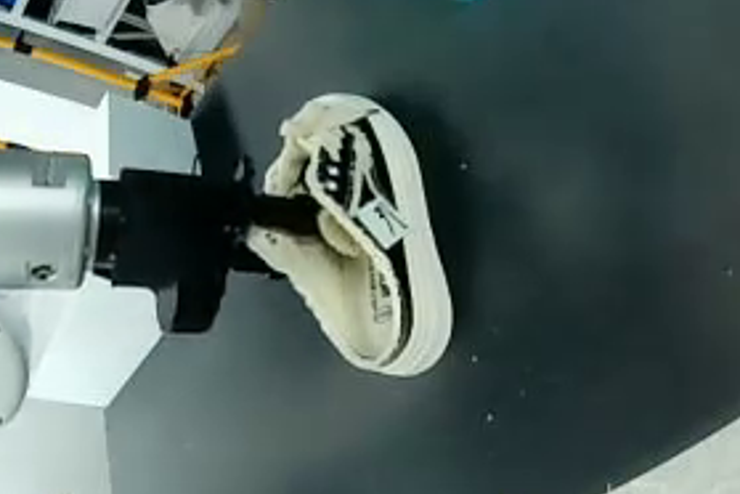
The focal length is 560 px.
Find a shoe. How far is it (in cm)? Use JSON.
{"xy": [372, 282], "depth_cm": 39.5}
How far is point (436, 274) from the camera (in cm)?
36.2
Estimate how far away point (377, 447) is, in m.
0.414
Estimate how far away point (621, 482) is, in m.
0.269
